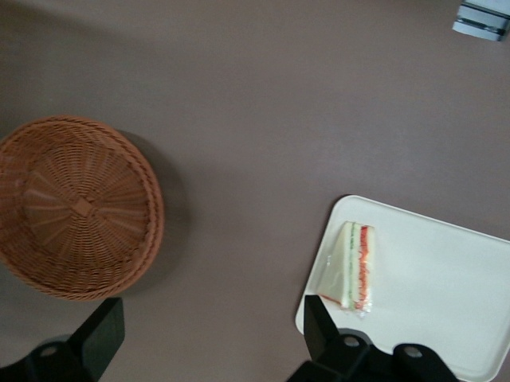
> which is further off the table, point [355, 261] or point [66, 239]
point [355, 261]
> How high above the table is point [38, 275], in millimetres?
44
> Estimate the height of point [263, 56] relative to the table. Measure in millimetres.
0
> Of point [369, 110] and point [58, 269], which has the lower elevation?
point [369, 110]
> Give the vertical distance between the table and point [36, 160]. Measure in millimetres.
16
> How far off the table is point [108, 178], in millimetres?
18
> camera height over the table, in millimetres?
515
